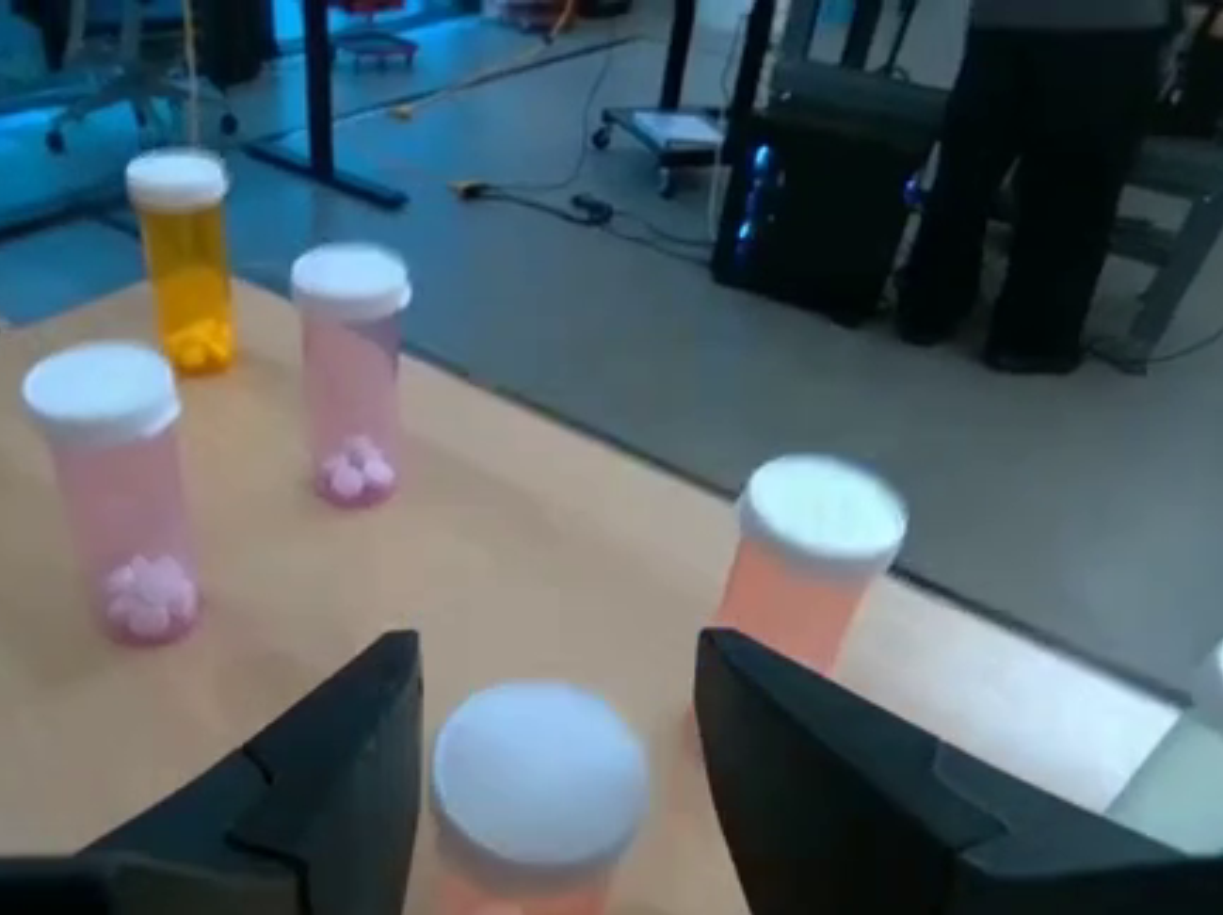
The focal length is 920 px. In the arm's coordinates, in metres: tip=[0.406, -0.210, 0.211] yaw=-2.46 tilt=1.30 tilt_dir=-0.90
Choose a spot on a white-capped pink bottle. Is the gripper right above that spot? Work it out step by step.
White-capped pink bottle: pixel (538, 851)
Going straight down, the gripper lands at: (568, 705)
Gap right in the image ≈ -0.004 m
Gap up in the image ≈ -0.019 m
Image right, in the arm's axes = (cos(yaw), sin(yaw)) = (cos(-2.46), sin(-2.46)) = (-0.777, -0.630)
Image up, in the arm's axes = (-sin(yaw), cos(yaw)) = (0.630, -0.777)
Move = gap right × image right + gap up × image up = -0.004 × (-0.777, -0.630) + (-0.019) × (0.630, -0.777) = (-0.009, 0.017) m
Goal = tip + move = (0.406, -0.210) + (-0.009, 0.017) = (0.397, -0.193) m
Distance to move = √((-0.009)² + 0.017²) = 0.019 m
Lined up (within 0.02 m)? 0.019 < 0.02, so yes
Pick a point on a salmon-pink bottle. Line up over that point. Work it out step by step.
Salmon-pink bottle: pixel (809, 580)
Going straight down, the gripper lands at: (568, 705)
Gap right in the image ≈ 0.042 m
Gap up in the image ≈ 0.033 m
Image right, in the arm's axes = (cos(yaw), sin(yaw)) = (cos(-2.46), sin(-2.46)) = (-0.777, -0.630)
Image up, in the arm's axes = (-sin(yaw), cos(yaw)) = (0.630, -0.777)
Move = gap right × image right + gap up × image up = 0.042 × (-0.777, -0.630) + 0.033 × (0.630, -0.777) = (-0.012, -0.052) m
Goal = tip + move = (0.406, -0.210) + (-0.012, -0.052) = (0.394, -0.262) m
Distance to move = √((-0.012)² + (-0.052)²) = 0.053 m
Lined up before moving (within 0.02 m)? 0.053 ≥ 0.02, so no
